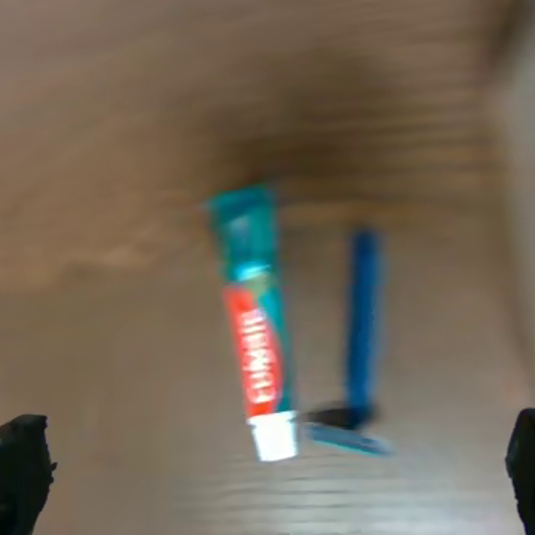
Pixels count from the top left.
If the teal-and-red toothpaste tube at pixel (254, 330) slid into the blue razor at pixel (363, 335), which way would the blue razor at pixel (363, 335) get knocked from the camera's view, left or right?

Right.

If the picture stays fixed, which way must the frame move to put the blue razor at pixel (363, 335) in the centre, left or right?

Right.

